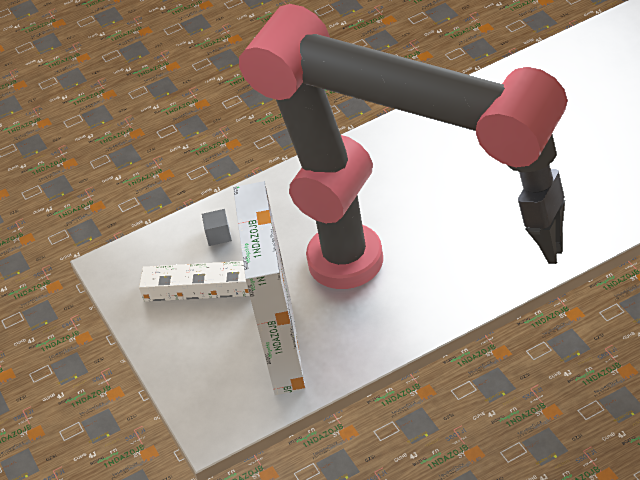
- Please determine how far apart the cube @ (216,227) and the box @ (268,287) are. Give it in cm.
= 42
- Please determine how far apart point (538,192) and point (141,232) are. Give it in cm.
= 79
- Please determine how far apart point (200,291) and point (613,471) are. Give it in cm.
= 113
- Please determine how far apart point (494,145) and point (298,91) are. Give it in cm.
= 31
